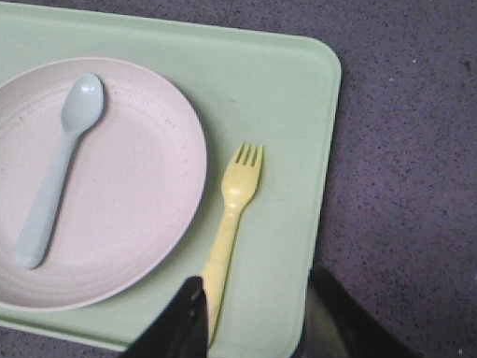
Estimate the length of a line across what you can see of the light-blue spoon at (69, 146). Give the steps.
Real size ≈ 15.9 cm
Edge pixels: (28, 269), (94, 75)
Size in pixels = √((94 − 28)² + (269 − 75)²) = 205 px
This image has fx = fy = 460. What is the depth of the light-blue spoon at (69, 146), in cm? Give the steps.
Depth = focal length × real size / size in pixels = 460 × 15.9 / 205 = 35.7 cm
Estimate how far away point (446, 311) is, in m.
0.302
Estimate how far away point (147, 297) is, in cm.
31.5
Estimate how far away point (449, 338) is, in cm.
29.5
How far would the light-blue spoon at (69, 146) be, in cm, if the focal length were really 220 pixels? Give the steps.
Depth = focal length × real size / size in pixels = 220 × 15.9 / 205 = 17.1 cm
